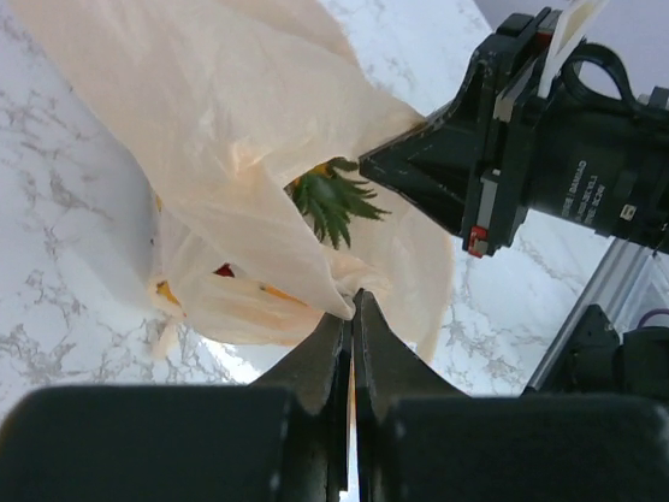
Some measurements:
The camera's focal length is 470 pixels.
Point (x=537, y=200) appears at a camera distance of 20 cm.
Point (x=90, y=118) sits 37 cm from the camera.
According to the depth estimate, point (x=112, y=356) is 35 cm from the camera.
